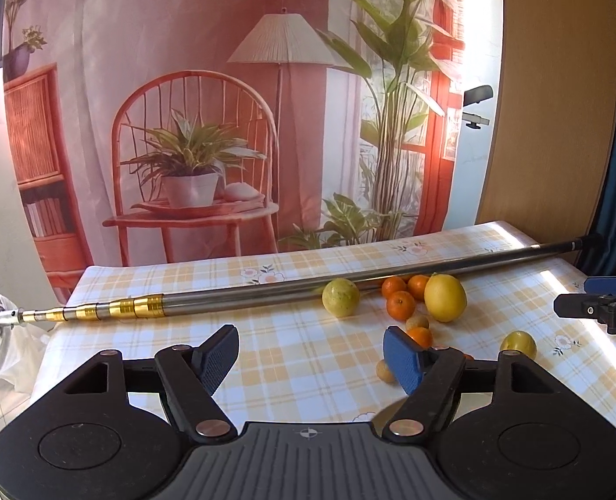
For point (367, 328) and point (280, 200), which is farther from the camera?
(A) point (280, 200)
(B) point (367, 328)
A
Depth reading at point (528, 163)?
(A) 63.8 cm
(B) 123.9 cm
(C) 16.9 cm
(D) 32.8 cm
A
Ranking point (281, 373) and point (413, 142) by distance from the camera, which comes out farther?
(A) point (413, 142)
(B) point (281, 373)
A
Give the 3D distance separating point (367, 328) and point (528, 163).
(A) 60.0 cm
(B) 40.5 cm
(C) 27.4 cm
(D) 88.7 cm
A
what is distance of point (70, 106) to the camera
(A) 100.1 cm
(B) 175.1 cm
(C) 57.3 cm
C
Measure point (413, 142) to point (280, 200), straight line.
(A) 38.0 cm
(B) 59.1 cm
A
